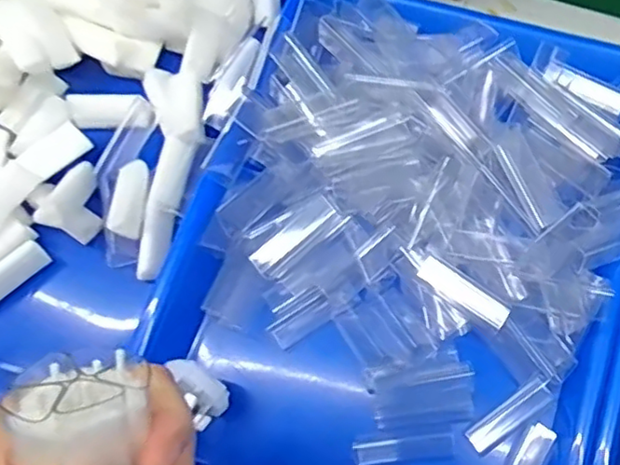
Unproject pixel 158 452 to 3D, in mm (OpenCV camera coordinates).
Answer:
(-51, 78, 228)

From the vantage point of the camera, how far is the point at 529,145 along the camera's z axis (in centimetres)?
32.7

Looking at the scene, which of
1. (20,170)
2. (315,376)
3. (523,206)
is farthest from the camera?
(20,170)

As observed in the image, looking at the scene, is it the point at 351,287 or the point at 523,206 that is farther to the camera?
the point at 351,287

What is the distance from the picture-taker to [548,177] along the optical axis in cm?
31.9

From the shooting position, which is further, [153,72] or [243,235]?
[153,72]

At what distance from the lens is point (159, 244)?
0.388m

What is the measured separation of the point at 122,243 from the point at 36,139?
92 millimetres

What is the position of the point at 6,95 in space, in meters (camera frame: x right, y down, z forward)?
(-0.173, -0.079, 0.432)

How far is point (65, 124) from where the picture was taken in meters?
0.434

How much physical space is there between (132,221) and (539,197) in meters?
0.234

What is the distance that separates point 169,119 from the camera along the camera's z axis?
1.386 ft

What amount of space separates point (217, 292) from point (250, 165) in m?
0.076

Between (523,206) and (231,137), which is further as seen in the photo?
(231,137)

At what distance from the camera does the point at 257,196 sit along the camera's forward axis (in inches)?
14.83

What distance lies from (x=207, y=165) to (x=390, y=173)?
4.23 inches

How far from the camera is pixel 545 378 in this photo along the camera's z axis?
0.314 m

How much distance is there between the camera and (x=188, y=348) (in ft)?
1.206

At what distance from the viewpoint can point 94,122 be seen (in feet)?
1.450

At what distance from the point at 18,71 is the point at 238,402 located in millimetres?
236

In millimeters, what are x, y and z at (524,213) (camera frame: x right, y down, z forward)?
(117, -11, 318)

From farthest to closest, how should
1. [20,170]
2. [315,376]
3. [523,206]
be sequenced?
[20,170] > [315,376] > [523,206]

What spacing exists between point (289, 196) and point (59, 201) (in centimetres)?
13.1
